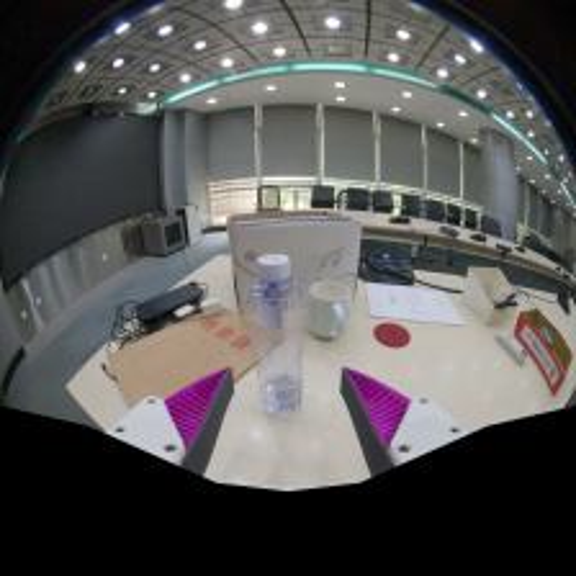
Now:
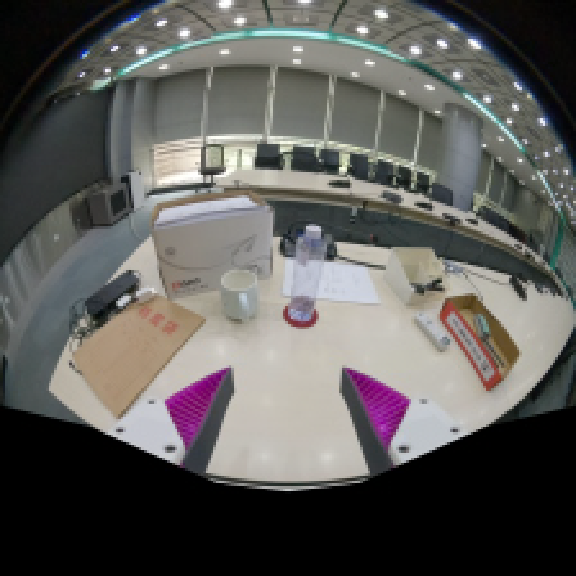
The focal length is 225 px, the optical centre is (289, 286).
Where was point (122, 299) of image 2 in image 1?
[182, 309]
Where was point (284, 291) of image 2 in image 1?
[371, 312]
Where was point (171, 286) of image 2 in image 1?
[245, 299]
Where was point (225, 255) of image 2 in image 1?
[309, 268]
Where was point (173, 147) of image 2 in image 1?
[229, 186]
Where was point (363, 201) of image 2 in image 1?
[424, 237]
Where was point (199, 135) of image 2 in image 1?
[254, 175]
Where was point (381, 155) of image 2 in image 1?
[430, 194]
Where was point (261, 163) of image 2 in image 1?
[317, 205]
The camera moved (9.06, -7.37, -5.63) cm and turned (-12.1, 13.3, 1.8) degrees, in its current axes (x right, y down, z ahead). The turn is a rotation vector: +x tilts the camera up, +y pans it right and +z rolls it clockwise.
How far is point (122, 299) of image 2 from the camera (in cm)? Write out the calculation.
In image 1: (182, 309)
Lens distortion: too large to triangulate
Estimated depth ≈ 51.2 cm
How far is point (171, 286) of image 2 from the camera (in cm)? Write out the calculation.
In image 1: (245, 299)
Lens distortion: too large to triangulate
Estimated depth ≈ 54.3 cm
